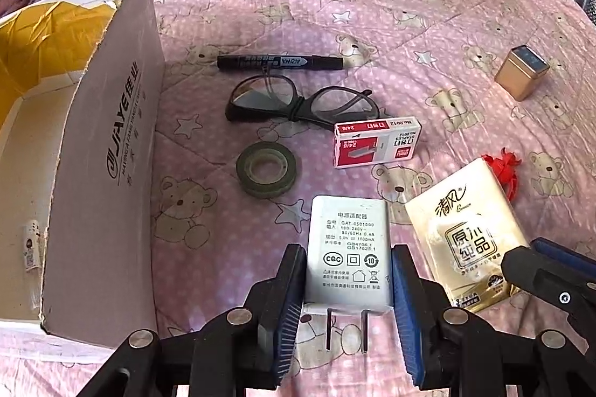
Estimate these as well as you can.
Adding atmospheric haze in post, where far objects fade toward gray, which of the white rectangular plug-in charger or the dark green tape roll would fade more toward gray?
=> The dark green tape roll
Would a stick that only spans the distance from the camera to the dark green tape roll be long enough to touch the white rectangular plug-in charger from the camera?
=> Yes
